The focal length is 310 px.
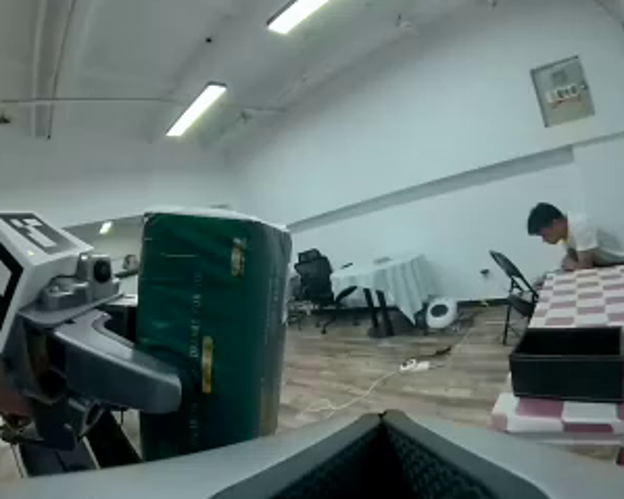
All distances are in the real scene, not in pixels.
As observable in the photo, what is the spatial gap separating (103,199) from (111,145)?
0.808 metres

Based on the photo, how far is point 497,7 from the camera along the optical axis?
2.260 m

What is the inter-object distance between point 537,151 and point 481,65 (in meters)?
1.018

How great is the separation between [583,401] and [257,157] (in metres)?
5.161

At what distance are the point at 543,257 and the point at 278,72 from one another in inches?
146.20

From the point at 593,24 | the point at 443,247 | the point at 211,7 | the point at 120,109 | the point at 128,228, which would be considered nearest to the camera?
the point at 593,24

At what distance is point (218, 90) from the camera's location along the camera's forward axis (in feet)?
10.073

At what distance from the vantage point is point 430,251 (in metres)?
3.348

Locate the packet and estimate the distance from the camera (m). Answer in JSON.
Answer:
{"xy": [213, 330], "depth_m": 0.162}

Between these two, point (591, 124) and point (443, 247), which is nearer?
point (591, 124)

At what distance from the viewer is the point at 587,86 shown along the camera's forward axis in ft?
6.169

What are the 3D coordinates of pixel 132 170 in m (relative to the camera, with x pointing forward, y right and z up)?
(4.598, -2.726, 1.174)

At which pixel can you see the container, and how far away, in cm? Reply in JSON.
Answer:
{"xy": [570, 362], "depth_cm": 39.3}

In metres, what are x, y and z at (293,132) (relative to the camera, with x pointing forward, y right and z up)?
(4.405, -0.300, 1.648)

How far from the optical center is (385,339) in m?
3.038

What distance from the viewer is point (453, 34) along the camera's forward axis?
2.626 meters

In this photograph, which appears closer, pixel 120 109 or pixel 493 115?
pixel 493 115

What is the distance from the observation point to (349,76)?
3.591 meters

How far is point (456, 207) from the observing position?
10.003 ft
